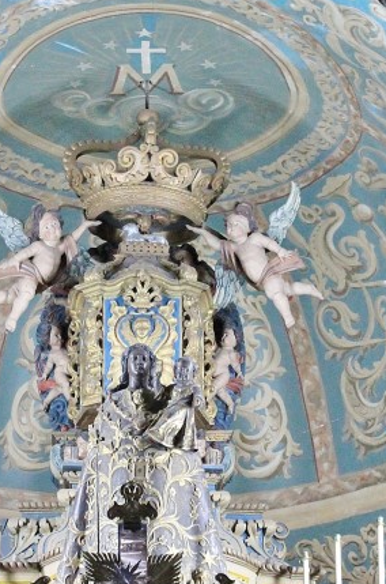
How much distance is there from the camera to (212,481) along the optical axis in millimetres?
10442

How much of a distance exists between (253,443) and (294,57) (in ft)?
7.56

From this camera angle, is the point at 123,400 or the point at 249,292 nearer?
the point at 123,400

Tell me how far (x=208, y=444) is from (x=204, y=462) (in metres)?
0.16

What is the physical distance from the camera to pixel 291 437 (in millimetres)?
12417

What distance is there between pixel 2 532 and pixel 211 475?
4.35 ft

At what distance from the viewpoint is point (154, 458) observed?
10165mm

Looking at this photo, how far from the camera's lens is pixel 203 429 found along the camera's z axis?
1053 centimetres

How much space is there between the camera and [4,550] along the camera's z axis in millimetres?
11423

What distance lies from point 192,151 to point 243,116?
106cm

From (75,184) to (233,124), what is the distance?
1435 mm

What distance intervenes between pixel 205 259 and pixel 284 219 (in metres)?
0.59

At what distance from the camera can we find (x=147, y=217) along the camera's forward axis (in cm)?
1084

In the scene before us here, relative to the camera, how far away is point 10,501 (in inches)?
480

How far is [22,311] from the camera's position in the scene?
11.0 m

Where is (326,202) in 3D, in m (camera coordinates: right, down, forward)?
(0.75, -0.51, 12.21)

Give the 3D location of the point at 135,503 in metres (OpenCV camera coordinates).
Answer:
(-0.22, 0.81, 8.31)

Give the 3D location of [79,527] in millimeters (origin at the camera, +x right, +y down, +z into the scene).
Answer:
(-529, 1097, 10033)

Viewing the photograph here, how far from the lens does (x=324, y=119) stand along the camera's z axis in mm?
11917
